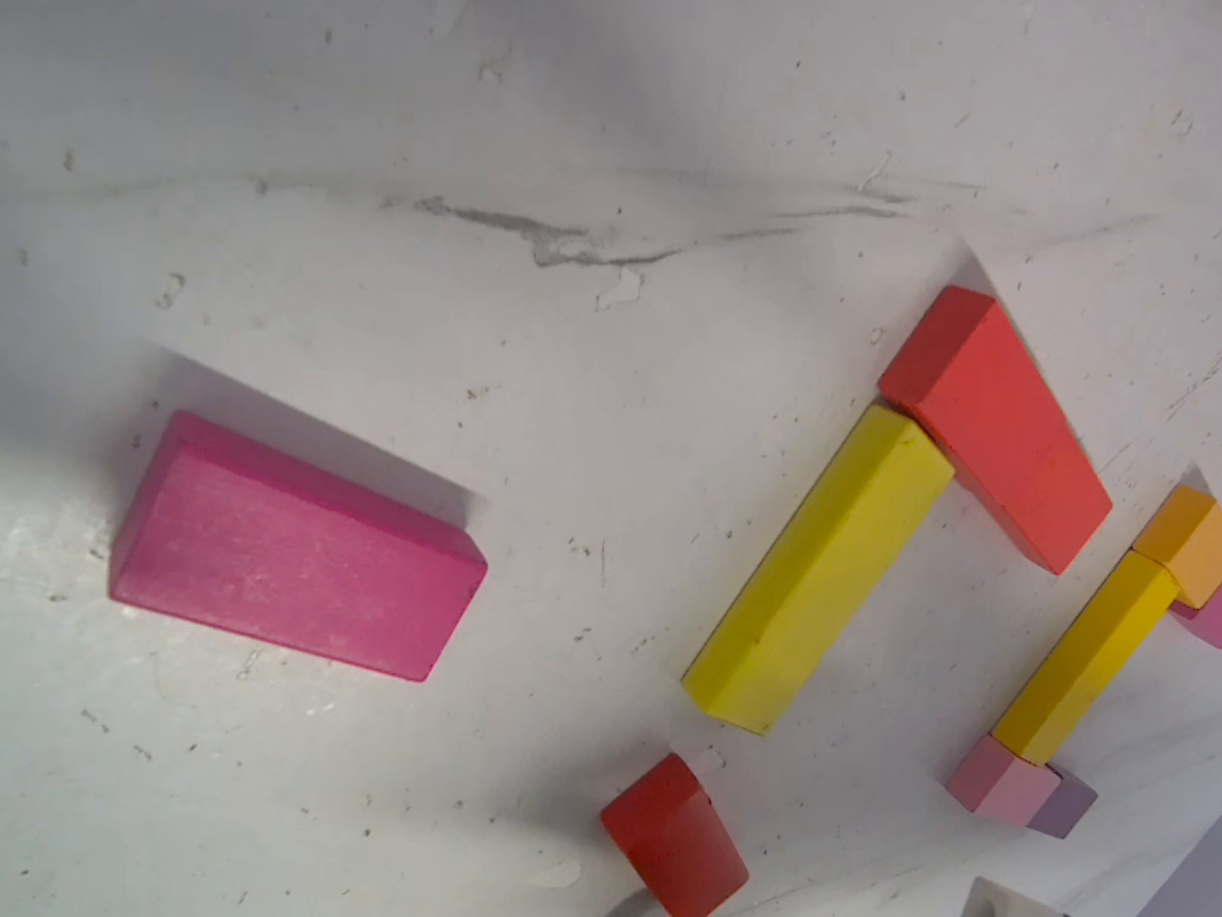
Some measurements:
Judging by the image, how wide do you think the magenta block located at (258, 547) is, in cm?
3.0 cm
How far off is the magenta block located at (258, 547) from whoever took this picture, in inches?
5.1 in
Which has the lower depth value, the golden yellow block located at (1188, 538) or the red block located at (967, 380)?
the red block
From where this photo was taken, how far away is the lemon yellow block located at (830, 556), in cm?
20.2 cm
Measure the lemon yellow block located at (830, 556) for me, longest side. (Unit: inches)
3.5 in
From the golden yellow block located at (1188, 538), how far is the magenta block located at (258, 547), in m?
0.339 m
